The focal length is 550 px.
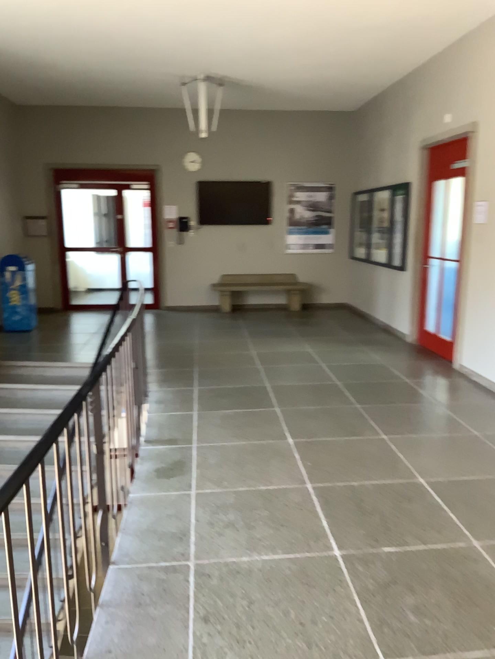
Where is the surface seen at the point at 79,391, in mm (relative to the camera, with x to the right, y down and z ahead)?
(-673, 280, 2232)

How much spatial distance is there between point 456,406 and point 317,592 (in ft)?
8.92

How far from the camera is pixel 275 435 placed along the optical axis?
4.01 m

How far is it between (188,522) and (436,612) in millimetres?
1258

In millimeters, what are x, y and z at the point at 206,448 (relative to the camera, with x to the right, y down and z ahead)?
(-276, 864, 3791)

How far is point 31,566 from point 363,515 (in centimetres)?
181

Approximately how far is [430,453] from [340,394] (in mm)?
1282

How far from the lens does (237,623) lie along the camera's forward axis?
2.16m

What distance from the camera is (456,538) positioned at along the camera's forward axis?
273 centimetres

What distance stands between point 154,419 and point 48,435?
248 centimetres

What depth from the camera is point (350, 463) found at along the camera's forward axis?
139 inches

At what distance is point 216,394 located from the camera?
4.89m

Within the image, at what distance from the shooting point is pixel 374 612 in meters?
2.21

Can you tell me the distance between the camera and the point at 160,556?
259 cm

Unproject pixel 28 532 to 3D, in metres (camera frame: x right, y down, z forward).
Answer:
(-0.66, 0.64, 1.68)

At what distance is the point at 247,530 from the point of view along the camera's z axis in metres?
2.80

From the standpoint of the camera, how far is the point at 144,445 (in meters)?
3.82
